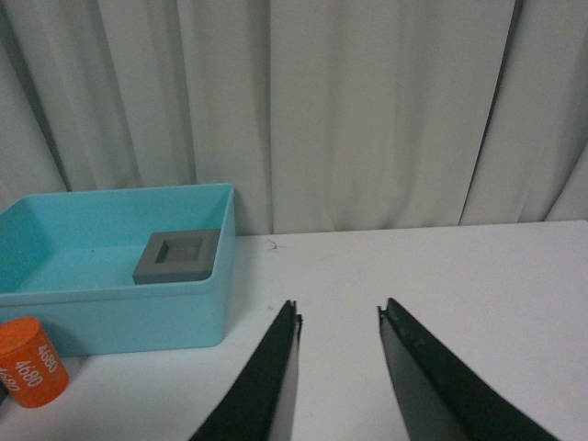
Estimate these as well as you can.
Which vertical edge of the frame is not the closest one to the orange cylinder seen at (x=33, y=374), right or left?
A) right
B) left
A)
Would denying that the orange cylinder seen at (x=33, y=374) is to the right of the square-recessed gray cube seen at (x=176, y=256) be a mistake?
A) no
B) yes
A)
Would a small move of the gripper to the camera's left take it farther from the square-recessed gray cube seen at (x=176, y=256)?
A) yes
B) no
B)
